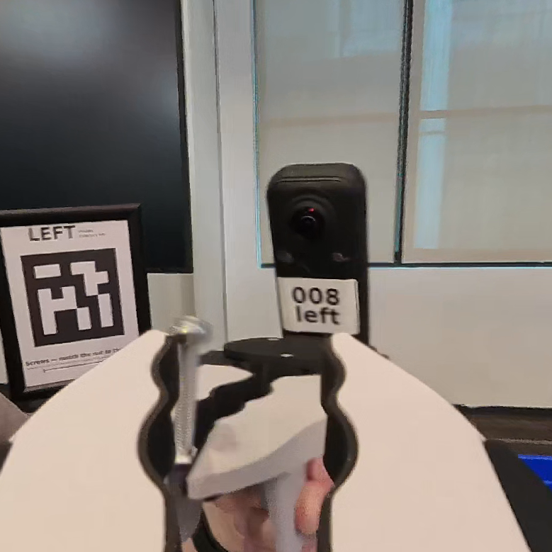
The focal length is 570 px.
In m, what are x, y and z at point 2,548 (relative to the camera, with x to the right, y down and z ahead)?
(-0.036, 0.036, 0.069)

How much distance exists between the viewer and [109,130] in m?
1.530

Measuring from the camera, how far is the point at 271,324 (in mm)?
3037

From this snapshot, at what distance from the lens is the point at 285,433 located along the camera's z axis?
6.59 inches

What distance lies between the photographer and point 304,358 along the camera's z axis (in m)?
0.241

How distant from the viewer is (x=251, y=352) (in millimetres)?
251

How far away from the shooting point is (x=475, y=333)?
2.859m

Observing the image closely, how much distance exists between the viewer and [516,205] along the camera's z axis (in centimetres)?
285.5

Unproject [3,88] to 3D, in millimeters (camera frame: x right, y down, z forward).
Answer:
(-723, -466, 1572)

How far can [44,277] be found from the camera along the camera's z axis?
0.924 metres

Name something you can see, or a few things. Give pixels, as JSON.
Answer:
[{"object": "bolt", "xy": [183, 394]}]
